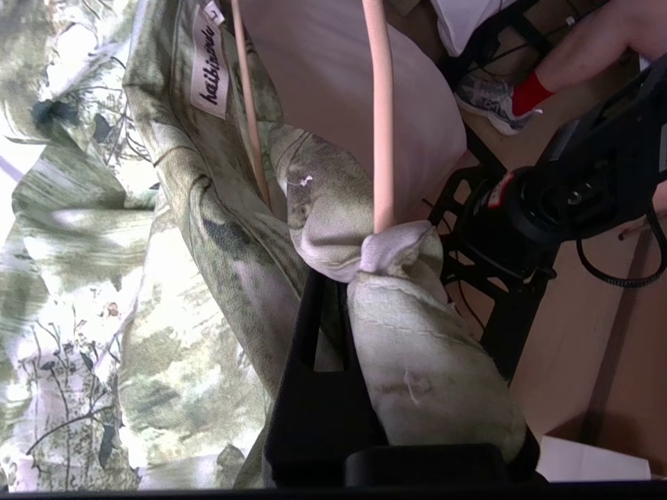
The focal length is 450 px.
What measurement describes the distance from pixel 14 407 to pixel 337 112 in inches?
15.97

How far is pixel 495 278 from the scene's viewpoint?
1.681ft

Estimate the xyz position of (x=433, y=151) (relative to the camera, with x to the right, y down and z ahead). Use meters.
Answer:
(0.131, -0.130, 0.592)

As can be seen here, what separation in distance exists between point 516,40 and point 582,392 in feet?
3.919

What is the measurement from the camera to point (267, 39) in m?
0.476

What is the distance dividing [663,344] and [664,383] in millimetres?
148

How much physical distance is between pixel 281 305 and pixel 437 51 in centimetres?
141.6

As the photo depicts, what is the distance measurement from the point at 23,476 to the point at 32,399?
0.165 feet

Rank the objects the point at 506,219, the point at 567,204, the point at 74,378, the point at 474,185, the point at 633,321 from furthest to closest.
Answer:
the point at 633,321, the point at 474,185, the point at 506,219, the point at 567,204, the point at 74,378

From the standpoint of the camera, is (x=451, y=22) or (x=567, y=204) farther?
(x=451, y=22)

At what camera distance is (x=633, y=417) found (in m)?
1.449

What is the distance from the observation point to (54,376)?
0.314 meters

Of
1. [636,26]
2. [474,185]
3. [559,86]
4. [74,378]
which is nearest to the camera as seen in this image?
[74,378]

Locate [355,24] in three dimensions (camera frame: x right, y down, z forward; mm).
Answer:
(26, -271, 540)

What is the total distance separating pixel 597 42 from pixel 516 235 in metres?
0.949

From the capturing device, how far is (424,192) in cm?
60.6

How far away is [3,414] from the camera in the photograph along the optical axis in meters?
0.304

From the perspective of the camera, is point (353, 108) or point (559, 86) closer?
point (353, 108)

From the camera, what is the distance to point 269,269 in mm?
131

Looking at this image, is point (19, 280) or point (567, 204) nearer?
point (19, 280)

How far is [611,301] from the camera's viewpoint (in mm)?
1655

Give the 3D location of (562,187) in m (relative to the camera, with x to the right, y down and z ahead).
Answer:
(0.195, -0.053, 0.387)

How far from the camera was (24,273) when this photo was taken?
0.323m
